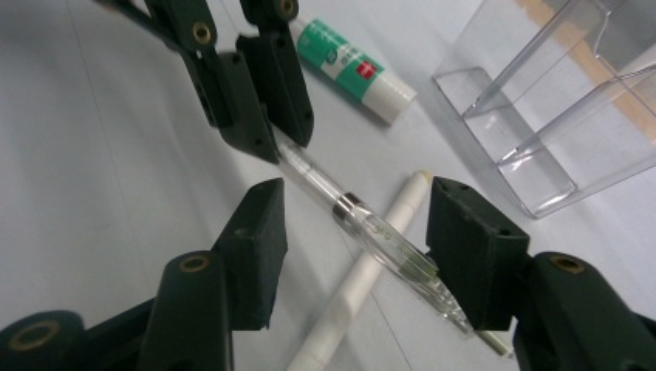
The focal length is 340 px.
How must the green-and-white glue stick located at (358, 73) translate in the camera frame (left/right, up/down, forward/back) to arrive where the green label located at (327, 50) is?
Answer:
1.9 cm to the left, 1.6 cm up and 0.3 cm forward
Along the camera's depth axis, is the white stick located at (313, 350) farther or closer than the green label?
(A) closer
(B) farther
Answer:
A
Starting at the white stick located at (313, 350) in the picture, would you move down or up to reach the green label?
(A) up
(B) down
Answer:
A
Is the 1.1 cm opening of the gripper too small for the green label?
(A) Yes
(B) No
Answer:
A
